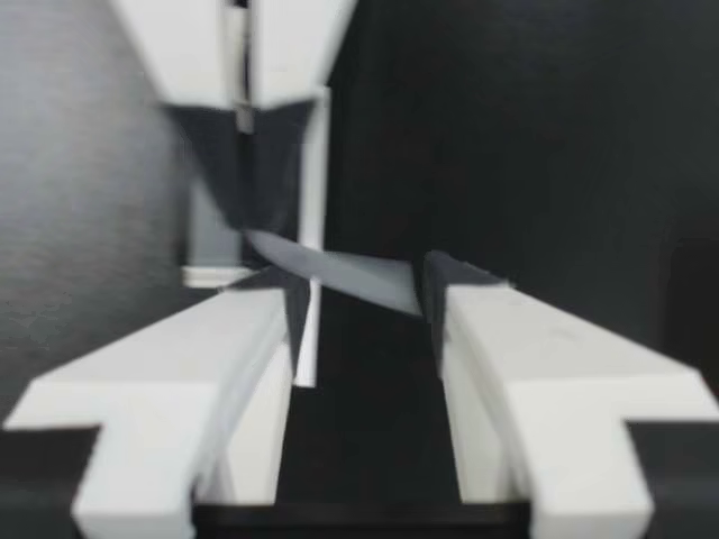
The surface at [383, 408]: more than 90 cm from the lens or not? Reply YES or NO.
NO

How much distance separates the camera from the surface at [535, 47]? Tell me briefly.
Maybe 33.9 cm.

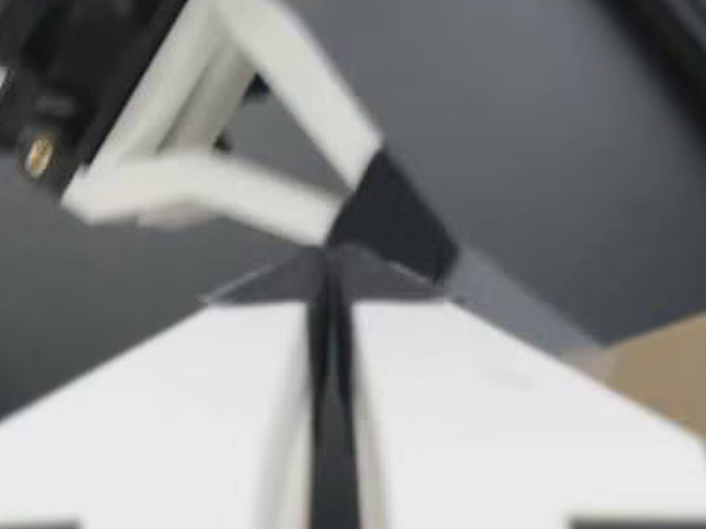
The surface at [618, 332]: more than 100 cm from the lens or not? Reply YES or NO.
NO

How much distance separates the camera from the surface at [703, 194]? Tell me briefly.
Maybe 47.6 cm.

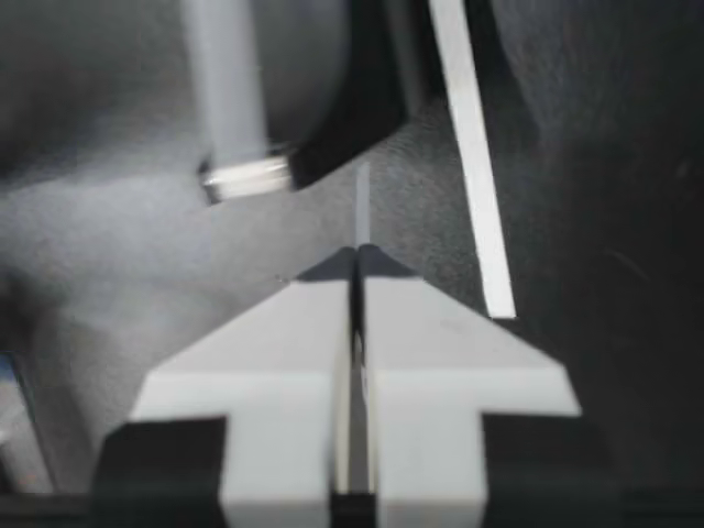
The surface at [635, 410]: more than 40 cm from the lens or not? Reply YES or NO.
NO

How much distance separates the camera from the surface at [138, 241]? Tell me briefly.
Maybe 30.9 cm.

